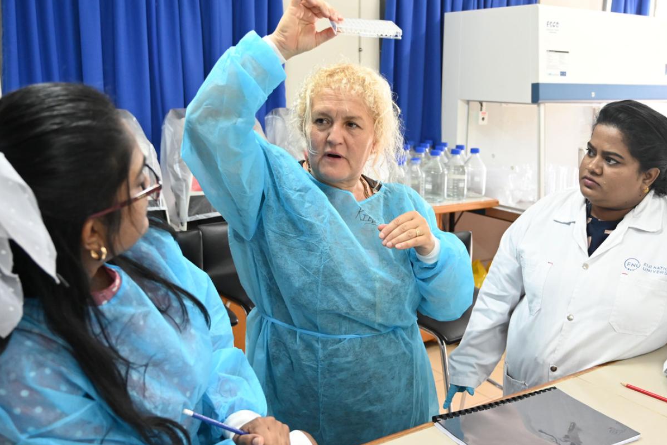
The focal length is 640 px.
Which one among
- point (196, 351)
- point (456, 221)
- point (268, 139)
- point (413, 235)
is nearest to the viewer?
point (196, 351)

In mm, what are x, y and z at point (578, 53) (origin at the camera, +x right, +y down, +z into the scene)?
(1325, -915, 3407)

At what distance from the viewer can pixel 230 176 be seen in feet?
4.28

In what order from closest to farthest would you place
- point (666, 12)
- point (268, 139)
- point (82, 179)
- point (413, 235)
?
point (82, 179)
point (413, 235)
point (268, 139)
point (666, 12)

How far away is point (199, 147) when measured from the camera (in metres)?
1.30

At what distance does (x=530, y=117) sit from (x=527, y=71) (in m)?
1.00

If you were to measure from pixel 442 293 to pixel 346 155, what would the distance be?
0.38m

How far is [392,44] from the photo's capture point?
363 centimetres

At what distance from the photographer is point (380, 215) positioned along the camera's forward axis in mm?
1478

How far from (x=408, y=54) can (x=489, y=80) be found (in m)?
0.50

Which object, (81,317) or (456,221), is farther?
(456,221)

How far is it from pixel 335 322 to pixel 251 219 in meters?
0.29

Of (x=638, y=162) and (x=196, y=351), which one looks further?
(x=638, y=162)

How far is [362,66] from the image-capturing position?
1.53 metres

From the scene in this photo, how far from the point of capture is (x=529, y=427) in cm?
116

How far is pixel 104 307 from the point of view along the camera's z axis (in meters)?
0.86

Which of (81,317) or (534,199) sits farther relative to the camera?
(534,199)

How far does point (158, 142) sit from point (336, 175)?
1788 mm

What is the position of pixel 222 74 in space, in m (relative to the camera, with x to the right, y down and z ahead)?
(-0.21, -0.28, 1.24)

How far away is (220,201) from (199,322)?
40cm

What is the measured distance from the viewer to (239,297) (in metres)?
2.45

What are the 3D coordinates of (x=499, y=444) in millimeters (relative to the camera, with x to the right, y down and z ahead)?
(287, 385, 1097)

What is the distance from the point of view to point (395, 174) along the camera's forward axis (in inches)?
70.7
